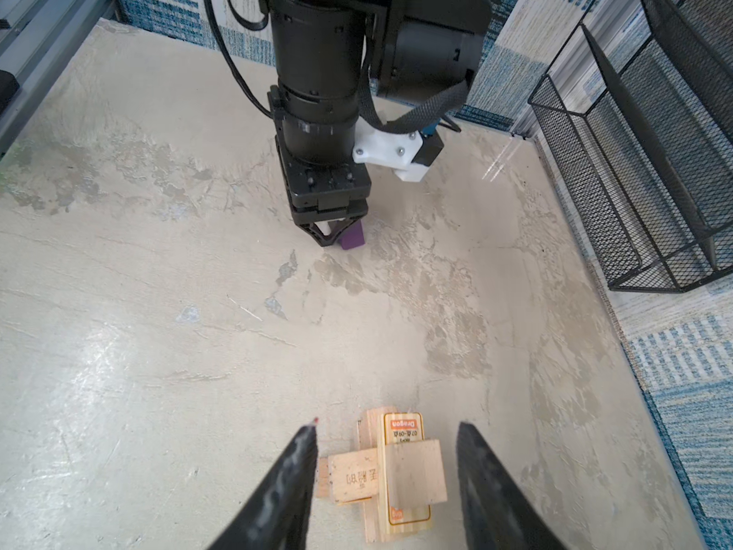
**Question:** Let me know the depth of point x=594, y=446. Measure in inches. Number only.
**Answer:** 13.0

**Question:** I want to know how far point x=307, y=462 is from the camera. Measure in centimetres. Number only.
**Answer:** 8.5

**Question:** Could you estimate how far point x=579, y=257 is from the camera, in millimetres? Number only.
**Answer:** 471

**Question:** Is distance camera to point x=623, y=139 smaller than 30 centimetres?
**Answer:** No.

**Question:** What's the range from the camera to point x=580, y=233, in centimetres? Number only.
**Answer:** 49.3

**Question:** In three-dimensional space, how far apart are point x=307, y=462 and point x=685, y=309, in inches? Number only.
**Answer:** 20.3

